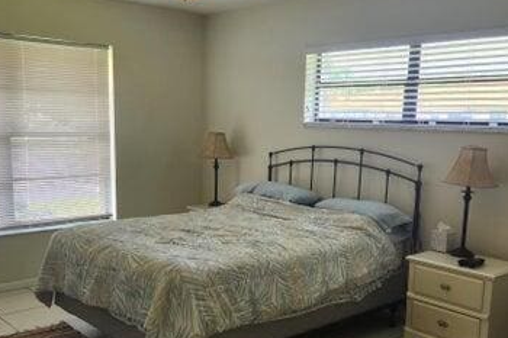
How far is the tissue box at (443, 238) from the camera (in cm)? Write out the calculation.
Edges: (430, 240), (456, 240)
Actual size ≈ 17.7 cm
Size in the image = 456 - 430 = 26 px
Focal length ≈ 510 px
Distance = focal length · actual size / size in the image = 510 · 17.7 / 26 = 347.2 cm
